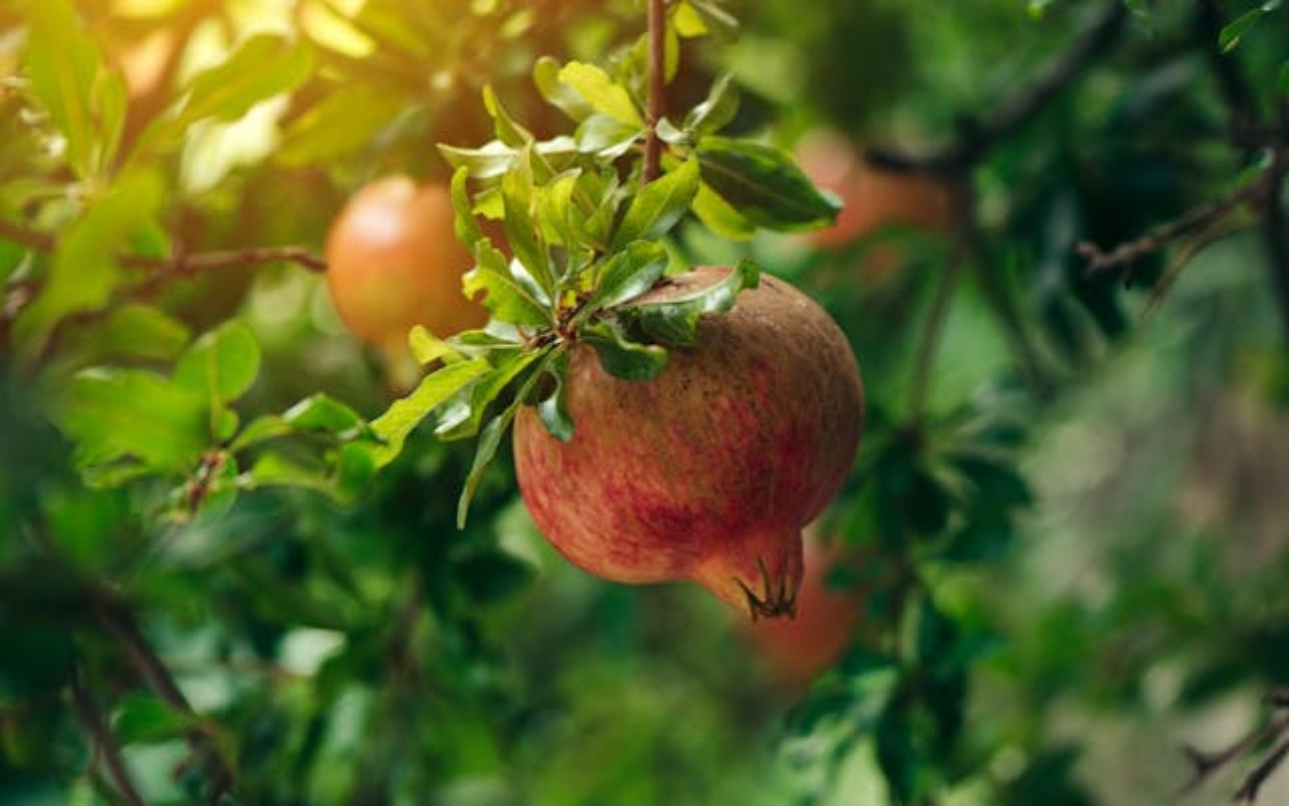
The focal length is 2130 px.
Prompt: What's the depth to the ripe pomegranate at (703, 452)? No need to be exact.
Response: It's roughly 56 cm from the lens.

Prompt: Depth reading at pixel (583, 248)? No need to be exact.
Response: Maybe 58 cm.

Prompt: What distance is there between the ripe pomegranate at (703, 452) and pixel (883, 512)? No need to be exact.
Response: Best guess: 28 cm.

